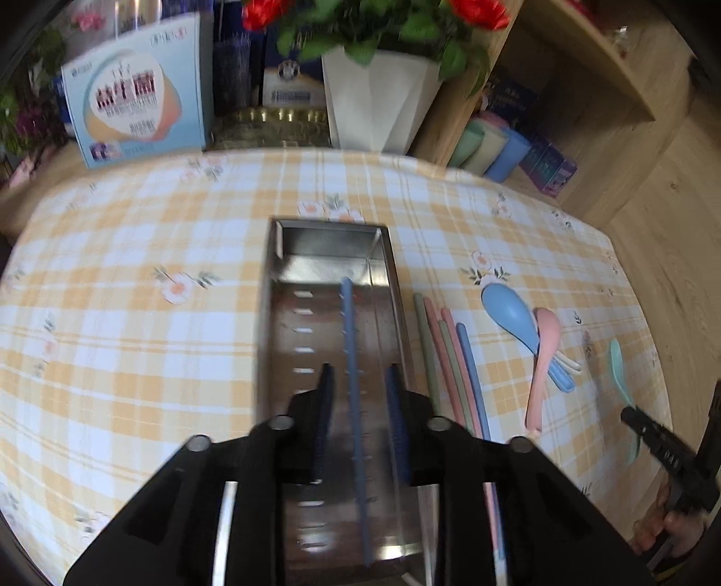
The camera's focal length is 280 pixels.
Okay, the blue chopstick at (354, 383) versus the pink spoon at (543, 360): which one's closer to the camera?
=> The blue chopstick.
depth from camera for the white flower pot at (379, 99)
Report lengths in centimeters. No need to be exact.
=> Around 27 centimeters.
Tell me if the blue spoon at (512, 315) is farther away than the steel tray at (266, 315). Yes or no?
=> Yes.
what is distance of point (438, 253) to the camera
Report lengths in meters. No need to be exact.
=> Around 0.28 meters.
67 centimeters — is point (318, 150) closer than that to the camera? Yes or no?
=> Yes.
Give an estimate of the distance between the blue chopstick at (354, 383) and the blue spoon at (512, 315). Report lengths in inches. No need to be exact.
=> Around 6 inches.
